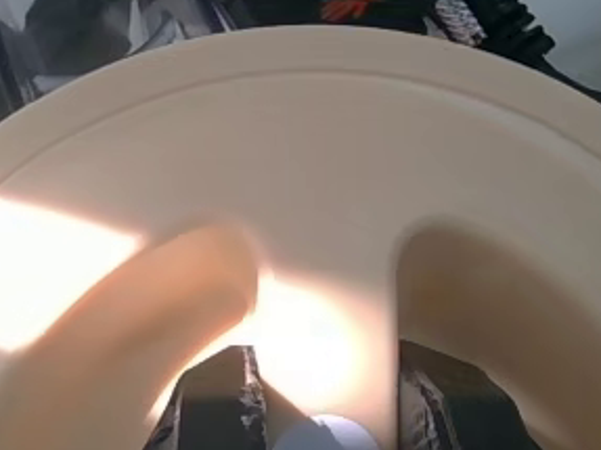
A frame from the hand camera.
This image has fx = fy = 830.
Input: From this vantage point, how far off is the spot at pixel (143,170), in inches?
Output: 4.0 in
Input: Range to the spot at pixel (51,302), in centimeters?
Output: 9.4 cm
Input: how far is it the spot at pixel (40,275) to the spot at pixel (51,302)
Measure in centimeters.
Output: 0.4 cm
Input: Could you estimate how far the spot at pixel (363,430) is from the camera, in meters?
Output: 0.085 m
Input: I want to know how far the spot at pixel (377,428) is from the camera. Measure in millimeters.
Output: 86 mm
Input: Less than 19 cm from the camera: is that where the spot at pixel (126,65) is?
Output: yes
